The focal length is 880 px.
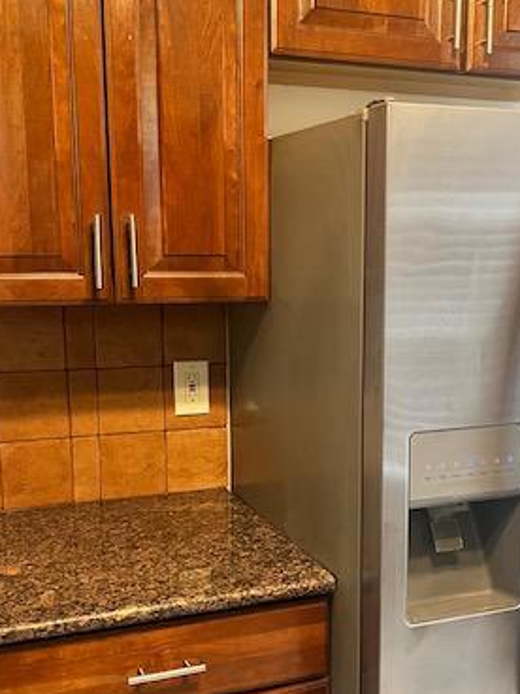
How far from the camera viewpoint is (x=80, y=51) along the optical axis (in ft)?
5.30

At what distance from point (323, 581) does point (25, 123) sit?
0.97 m

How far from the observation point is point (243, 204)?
175 centimetres

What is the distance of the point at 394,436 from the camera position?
1416 mm

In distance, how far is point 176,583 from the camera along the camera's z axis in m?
1.53

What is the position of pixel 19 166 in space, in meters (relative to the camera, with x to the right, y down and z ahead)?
(-0.42, -0.31, 1.60)

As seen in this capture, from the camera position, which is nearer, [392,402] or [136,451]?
[392,402]

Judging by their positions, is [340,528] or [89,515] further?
[89,515]

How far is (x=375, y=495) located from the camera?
4.71 feet

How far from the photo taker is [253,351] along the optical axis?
1965 mm

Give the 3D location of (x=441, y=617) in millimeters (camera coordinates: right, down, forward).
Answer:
(320, 476, 1497)

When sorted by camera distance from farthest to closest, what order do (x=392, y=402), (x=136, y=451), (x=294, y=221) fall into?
1. (x=136, y=451)
2. (x=294, y=221)
3. (x=392, y=402)

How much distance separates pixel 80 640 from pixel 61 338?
30.4 inches

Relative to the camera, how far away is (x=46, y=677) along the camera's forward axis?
141 centimetres

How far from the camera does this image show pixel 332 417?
1570mm

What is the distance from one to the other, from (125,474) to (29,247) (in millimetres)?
661

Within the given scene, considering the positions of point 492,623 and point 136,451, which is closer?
point 492,623

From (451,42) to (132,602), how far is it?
1.26m

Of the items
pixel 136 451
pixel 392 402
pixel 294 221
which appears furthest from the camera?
pixel 136 451

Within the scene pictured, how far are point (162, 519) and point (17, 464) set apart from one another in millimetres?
353

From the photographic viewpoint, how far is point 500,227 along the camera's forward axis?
1437mm

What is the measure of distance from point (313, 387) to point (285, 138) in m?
0.49

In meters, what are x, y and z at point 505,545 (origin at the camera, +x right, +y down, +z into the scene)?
(0.45, 0.37, 1.57)
